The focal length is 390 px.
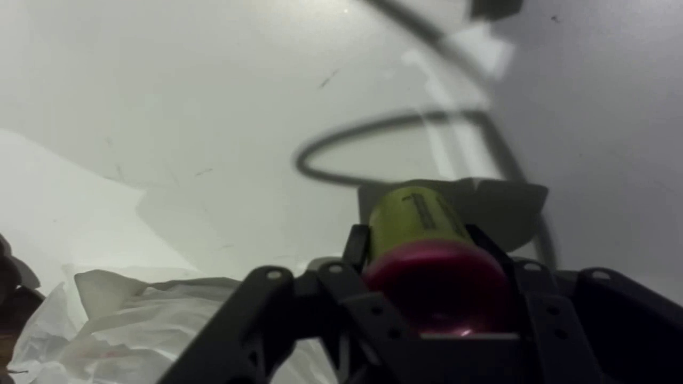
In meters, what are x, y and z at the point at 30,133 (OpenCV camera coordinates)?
(-0.171, -0.033, 0.213)

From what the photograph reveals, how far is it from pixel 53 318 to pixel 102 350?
6.8 cm

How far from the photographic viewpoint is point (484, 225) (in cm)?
17.4

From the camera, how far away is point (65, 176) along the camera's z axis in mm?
223

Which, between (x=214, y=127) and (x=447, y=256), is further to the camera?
(x=214, y=127)

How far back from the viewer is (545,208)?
0.536 ft

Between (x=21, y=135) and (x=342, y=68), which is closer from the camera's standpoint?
(x=342, y=68)

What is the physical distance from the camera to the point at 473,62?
5.63 inches

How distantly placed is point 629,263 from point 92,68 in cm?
25.6

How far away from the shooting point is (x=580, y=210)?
160 mm

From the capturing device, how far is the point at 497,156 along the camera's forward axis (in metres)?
0.16

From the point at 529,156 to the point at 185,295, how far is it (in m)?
0.20

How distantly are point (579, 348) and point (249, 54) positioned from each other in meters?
0.15

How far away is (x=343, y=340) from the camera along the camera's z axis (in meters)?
0.10

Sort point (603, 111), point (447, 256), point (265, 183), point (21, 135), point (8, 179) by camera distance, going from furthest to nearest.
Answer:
point (8, 179), point (21, 135), point (265, 183), point (603, 111), point (447, 256)

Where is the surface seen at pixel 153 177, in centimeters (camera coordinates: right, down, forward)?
(-10.0, -0.9, 20.7)

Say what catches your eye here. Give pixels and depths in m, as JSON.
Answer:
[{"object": "yellow-green cup", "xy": [411, 218], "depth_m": 0.142}]

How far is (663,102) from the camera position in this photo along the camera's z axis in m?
0.14
